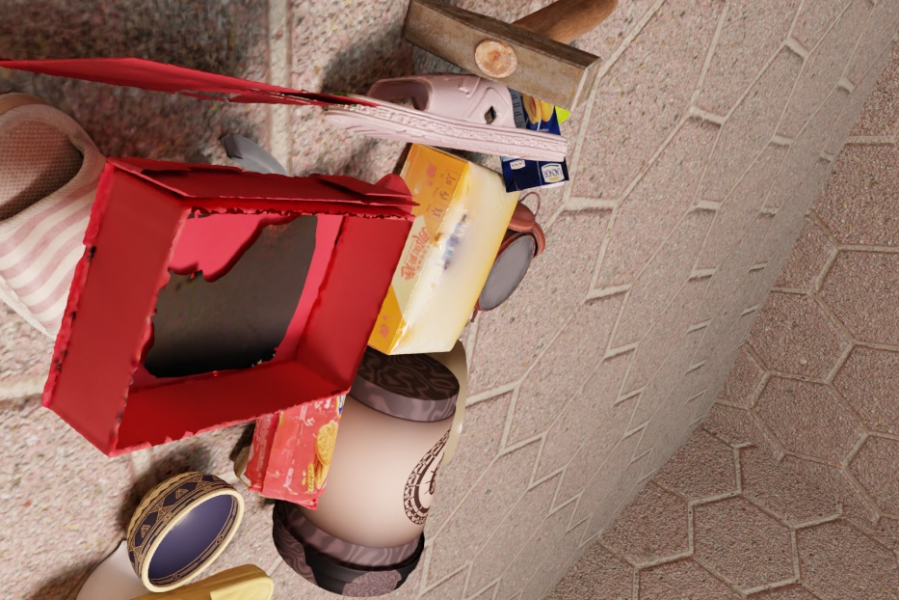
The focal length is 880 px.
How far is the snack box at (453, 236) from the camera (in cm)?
87.2
